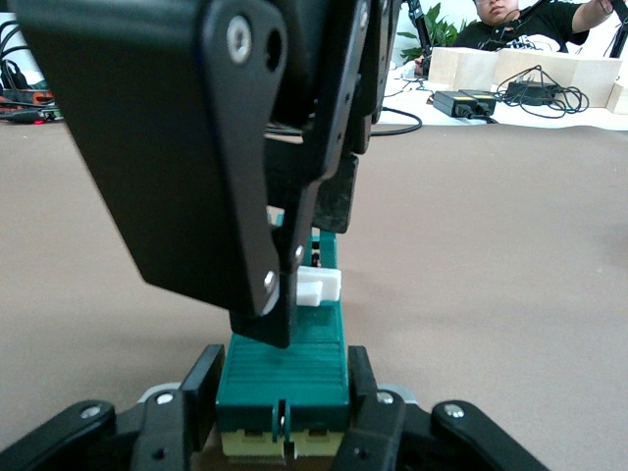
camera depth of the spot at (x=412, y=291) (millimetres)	217
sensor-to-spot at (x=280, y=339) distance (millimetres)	125
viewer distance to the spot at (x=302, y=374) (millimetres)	127
